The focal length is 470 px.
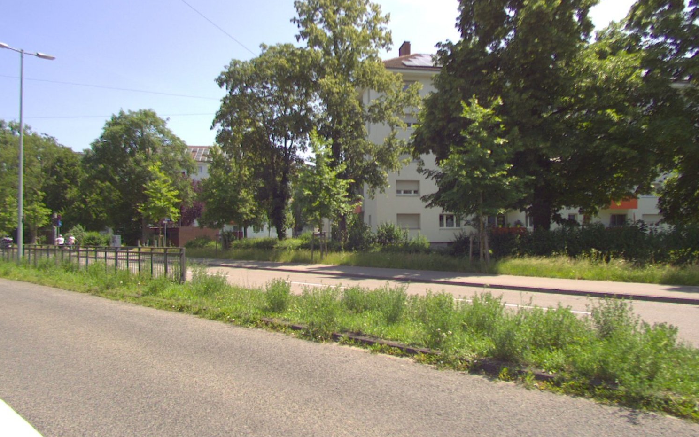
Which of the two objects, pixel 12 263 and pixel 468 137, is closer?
pixel 468 137

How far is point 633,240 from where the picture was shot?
56.6 ft

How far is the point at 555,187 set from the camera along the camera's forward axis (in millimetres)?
21864

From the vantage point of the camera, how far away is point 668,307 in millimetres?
9553

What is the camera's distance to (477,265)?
685 inches

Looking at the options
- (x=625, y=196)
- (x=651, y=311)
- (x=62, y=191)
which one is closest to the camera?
(x=651, y=311)

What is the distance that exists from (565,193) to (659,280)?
887 cm

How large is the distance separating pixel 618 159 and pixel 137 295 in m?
17.2

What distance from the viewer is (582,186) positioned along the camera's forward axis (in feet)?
72.9

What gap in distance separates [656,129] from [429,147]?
9717 mm

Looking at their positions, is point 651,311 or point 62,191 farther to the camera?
point 62,191

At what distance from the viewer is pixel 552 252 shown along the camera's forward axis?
1899 centimetres

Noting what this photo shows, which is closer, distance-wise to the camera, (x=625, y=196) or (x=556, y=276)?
(x=556, y=276)

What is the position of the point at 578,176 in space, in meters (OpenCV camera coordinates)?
(9.93, -1.76, 20.58)

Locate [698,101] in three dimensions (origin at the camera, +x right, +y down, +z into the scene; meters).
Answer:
(16.65, -5.41, 22.77)

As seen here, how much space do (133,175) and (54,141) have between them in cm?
2750

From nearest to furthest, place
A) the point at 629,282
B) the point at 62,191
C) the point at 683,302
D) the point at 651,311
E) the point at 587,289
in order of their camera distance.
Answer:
1. the point at 651,311
2. the point at 683,302
3. the point at 587,289
4. the point at 629,282
5. the point at 62,191

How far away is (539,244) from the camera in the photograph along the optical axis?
62.8 ft

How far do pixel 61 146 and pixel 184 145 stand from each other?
86.6ft

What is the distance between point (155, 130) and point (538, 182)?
39.7 m

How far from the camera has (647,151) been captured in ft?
57.5

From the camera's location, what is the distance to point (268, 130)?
29524 mm

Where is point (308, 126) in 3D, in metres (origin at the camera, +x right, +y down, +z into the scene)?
(-2.42, -5.22, 27.32)
